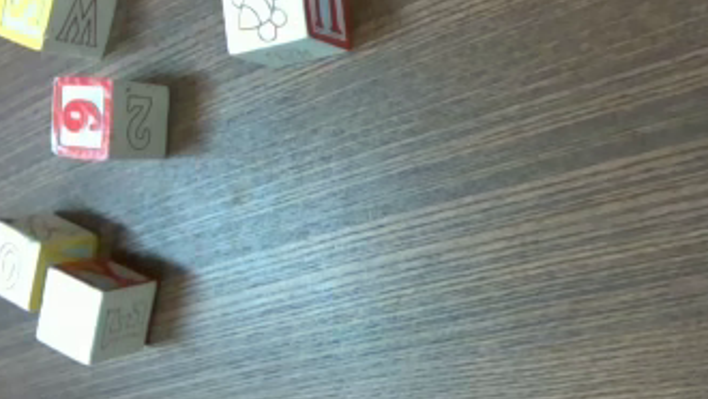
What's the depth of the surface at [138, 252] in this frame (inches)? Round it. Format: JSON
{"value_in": 12}

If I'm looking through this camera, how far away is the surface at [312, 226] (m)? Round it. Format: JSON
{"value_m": 0.25}

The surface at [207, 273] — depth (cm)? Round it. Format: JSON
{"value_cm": 28}

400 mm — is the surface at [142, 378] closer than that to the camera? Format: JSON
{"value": true}

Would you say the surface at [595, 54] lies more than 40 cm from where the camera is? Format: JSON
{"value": false}

